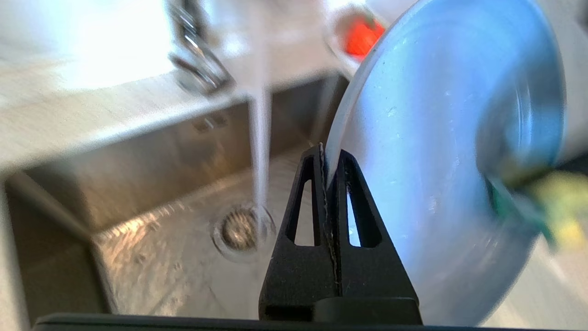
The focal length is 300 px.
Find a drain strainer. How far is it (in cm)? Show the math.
Pixel: (244, 229)
Opposite edges: (227, 212), (260, 252)
Span in the image = sqrt((260 - 227)^2 + (252 - 212)^2) = 52 px
Real span: about 10.2 cm
Distance from the camera = focal length * real span / span in the image = 300 * 10.2 / 52 = 58.8 cm
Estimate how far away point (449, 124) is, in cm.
17.8
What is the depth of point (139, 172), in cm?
44.7
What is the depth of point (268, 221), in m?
0.59
